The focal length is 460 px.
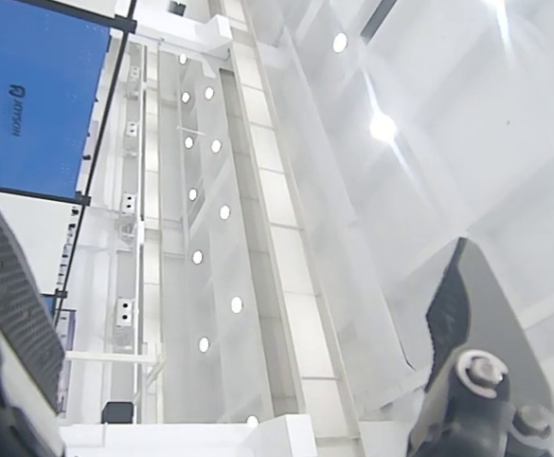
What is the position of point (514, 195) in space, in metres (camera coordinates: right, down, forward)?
(2.076, -0.286, 4.163)

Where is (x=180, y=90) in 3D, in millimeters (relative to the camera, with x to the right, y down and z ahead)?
(-1846, -2670, 8568)

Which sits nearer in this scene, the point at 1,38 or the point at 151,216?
the point at 1,38

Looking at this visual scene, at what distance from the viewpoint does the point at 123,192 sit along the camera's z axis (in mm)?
7626

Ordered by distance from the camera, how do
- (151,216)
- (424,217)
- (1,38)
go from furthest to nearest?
(151,216) > (424,217) > (1,38)

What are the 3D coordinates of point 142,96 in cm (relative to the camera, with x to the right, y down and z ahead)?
(-249.7, -248.2, 822.4)

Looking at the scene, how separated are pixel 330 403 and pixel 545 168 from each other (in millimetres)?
3100

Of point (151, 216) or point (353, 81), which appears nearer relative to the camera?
point (353, 81)

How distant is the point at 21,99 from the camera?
2.49 meters

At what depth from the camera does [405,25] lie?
5.13m

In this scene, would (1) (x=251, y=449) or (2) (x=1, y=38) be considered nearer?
(2) (x=1, y=38)

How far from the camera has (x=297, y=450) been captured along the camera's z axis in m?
4.70

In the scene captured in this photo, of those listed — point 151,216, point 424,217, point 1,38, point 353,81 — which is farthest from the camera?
point 151,216

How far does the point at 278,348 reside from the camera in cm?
573.9

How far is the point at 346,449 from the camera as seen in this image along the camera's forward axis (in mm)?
4870

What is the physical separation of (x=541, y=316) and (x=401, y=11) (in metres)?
3.50

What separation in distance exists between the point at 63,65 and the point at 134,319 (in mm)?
5195

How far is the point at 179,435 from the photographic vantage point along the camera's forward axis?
494.6cm

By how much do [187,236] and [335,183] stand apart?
3.02 m

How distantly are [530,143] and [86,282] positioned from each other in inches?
238.89

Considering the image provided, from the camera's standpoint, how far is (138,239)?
7.35 meters

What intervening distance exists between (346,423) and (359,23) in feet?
15.47

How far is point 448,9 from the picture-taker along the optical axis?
184.07 inches
